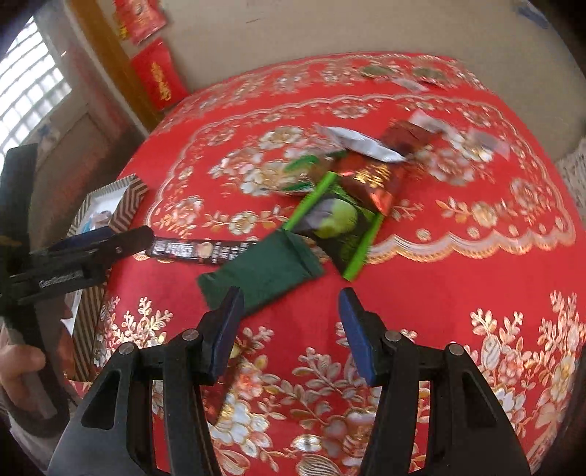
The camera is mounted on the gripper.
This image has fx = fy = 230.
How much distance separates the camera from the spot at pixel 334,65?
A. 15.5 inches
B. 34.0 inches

A

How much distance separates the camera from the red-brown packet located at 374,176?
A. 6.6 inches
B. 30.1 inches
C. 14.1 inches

A

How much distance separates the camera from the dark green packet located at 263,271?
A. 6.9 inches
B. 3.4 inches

A

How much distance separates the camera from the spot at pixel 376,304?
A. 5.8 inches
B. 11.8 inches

A

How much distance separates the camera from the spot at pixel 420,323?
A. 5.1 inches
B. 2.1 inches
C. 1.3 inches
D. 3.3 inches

A

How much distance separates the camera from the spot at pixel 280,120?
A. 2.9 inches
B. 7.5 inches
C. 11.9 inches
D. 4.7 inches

C

